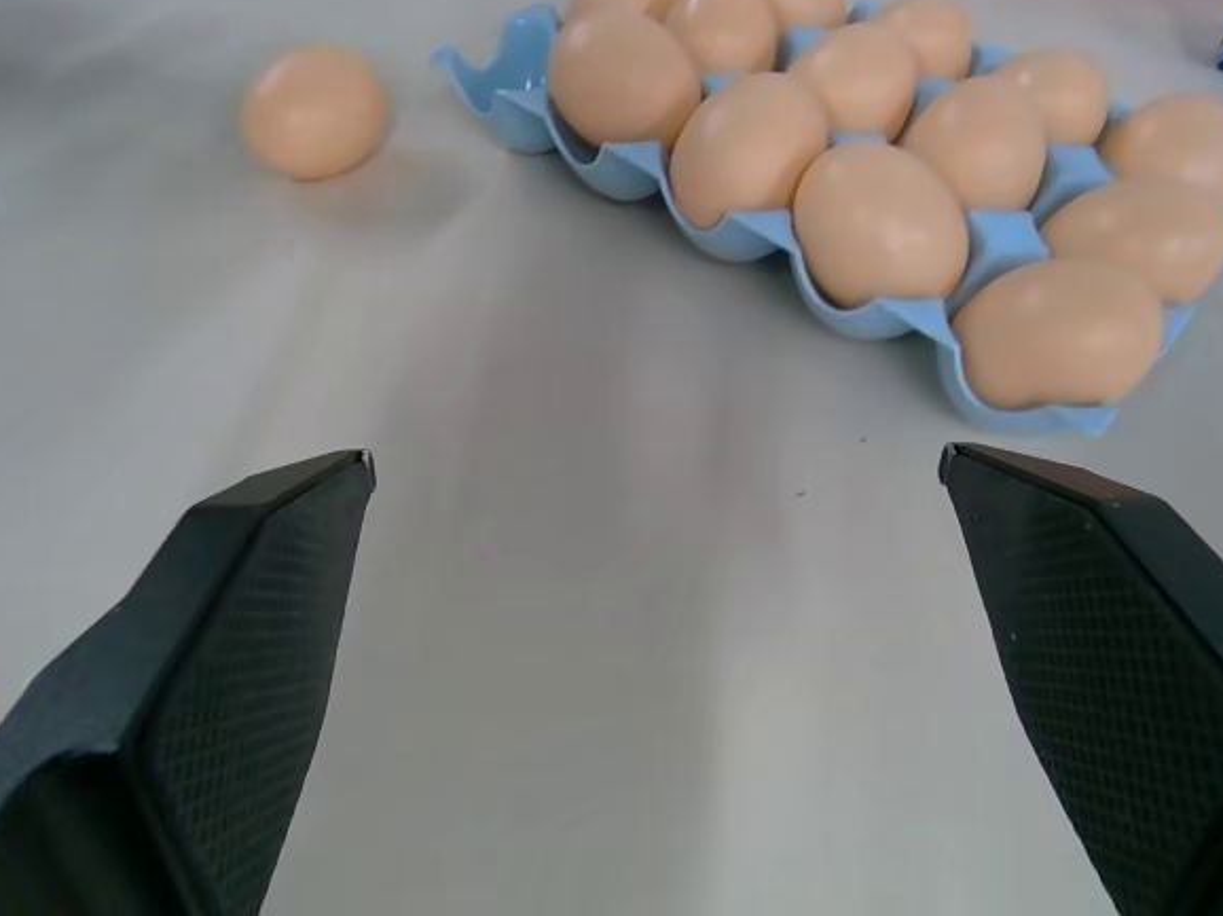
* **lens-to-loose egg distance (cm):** 26.3
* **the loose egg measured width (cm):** 4.8
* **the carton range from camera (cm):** 21.7
